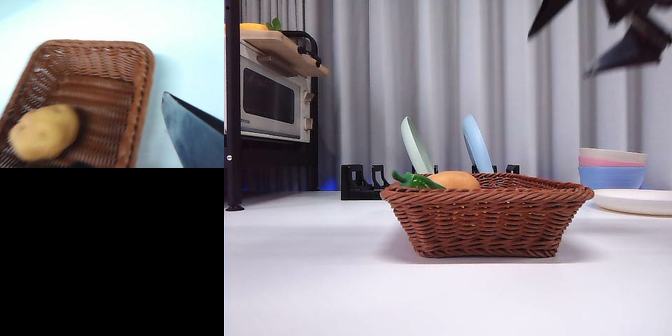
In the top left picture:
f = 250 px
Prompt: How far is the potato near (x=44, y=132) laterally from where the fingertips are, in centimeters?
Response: 1.1 cm to the left.

